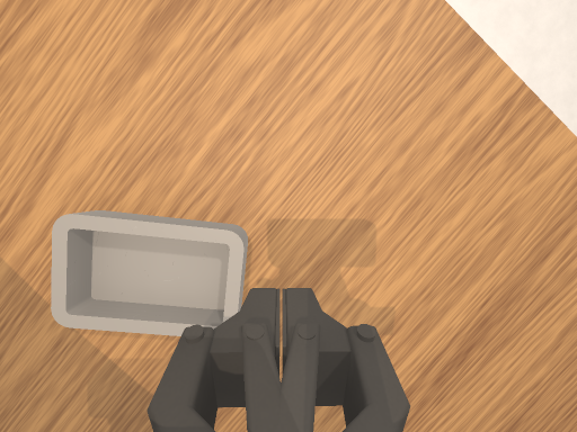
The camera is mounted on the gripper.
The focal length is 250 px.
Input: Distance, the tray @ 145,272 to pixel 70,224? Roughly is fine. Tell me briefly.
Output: Straight line: 2 inches.
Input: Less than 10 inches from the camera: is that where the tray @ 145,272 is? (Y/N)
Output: Y
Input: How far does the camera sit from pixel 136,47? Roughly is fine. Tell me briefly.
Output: Roughly 6 inches from the viewpoint.
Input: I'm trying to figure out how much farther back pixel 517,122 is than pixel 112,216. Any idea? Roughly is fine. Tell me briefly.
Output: Depth difference is 1 inch.
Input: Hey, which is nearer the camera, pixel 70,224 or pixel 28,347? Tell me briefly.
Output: pixel 70,224
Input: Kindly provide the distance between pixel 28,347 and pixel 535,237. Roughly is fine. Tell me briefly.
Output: roughly 14 inches
